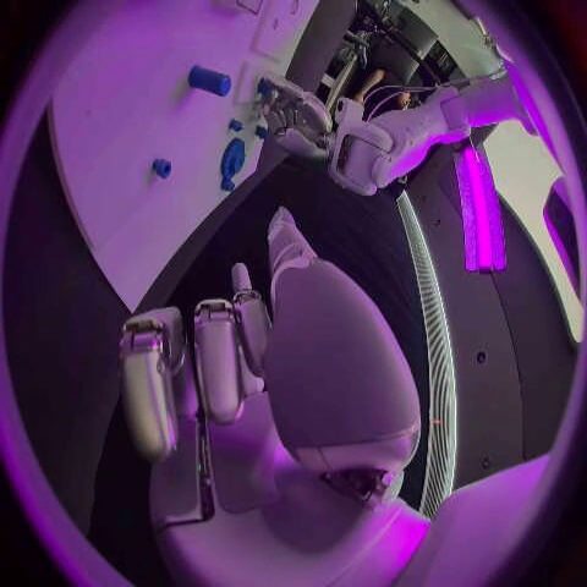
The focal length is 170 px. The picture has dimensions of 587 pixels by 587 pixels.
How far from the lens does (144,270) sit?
16.7 cm

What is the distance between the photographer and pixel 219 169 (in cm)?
23.8

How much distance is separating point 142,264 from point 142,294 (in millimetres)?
44

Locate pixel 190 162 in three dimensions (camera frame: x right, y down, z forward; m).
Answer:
(-0.122, -0.129, 0.157)

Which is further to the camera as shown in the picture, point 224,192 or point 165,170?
point 224,192

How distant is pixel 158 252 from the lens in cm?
18.3

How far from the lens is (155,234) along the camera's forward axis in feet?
0.529

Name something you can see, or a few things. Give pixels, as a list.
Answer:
- blue cylinder [208, 82]
- board [122, 148]

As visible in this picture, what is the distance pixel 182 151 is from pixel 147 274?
0.138m

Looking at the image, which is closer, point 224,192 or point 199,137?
point 199,137

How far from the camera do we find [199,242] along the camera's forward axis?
1.079 feet

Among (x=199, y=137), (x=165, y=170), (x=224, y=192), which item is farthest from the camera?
(x=224, y=192)

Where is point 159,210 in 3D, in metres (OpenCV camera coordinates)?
(-0.151, -0.076, 0.148)

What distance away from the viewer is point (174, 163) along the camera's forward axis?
0.131 metres

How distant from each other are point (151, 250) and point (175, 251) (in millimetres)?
67

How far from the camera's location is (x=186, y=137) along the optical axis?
126mm

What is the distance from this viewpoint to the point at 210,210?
0.958 feet
